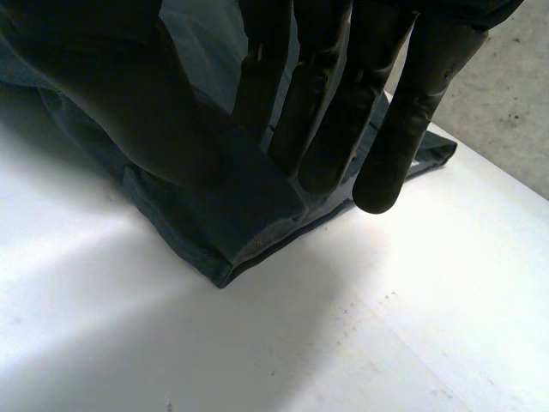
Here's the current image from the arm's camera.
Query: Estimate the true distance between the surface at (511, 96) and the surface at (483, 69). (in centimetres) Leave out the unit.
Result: 6.3
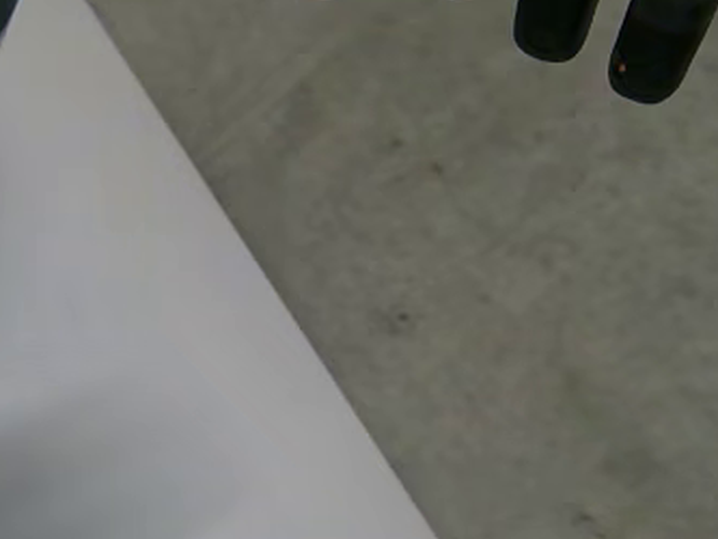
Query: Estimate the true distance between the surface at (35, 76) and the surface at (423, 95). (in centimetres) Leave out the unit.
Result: 29.0
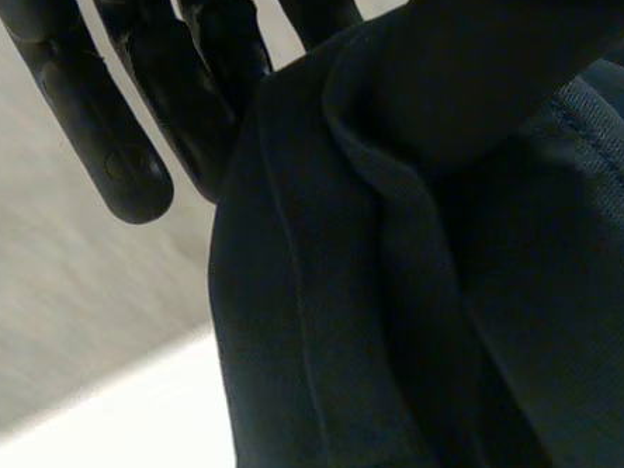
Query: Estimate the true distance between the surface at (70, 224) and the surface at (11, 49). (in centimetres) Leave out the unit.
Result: 20.1
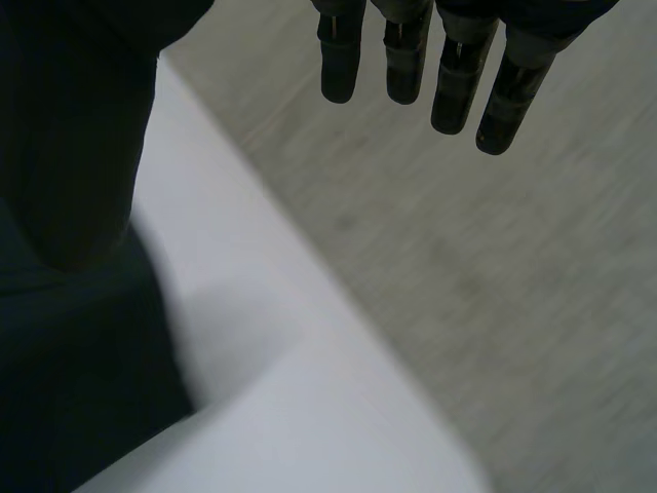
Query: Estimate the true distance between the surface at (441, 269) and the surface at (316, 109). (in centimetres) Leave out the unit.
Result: 30.4
